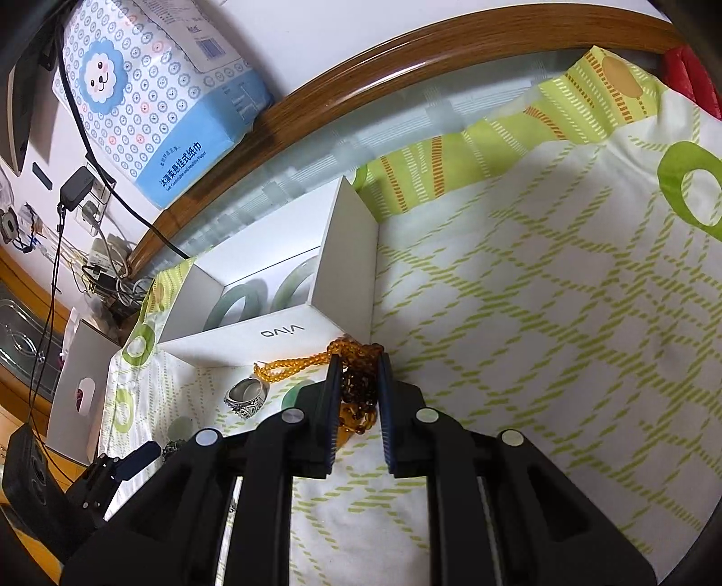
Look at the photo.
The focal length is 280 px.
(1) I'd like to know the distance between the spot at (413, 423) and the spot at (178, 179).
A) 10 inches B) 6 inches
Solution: A
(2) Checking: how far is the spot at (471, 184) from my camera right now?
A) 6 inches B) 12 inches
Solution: A
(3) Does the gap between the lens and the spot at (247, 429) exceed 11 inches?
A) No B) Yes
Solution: A
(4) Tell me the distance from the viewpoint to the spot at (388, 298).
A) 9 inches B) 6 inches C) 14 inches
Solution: B
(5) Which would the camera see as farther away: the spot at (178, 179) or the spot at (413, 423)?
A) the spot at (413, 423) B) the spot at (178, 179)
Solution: B
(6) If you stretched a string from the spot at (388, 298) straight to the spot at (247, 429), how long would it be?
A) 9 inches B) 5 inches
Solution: B
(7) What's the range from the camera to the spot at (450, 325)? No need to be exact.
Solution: 5 inches
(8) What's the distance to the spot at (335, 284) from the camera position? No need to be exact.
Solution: 5 inches
